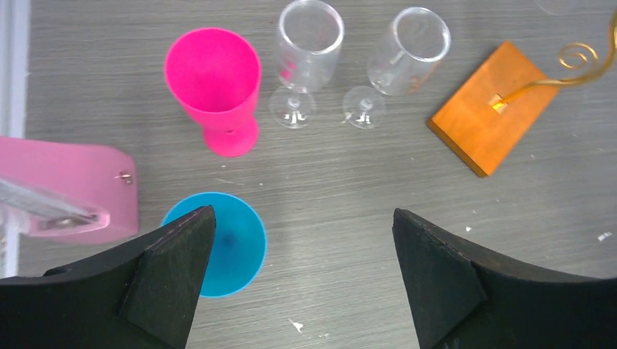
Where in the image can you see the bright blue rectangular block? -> Bright blue rectangular block not found
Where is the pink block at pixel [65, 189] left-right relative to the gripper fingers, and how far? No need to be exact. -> Left 209 millimeters
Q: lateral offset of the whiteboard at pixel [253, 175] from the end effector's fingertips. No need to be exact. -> Not found
